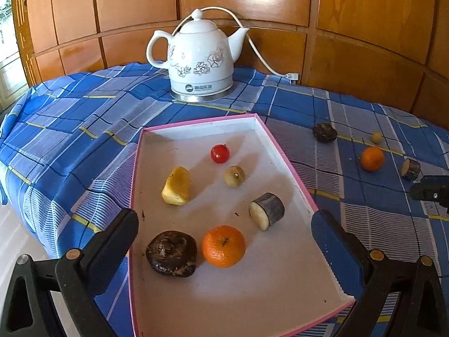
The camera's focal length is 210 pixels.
**Question:** Hey, how wide's the pale round fruit at (234, 175)?
**Answer:** 1.0 inches.

**Question:** Which lies at a shorter distance from the camera: the dark round fruit at (170, 253) or the red fruit at (219, 151)?
**Answer:** The dark round fruit.

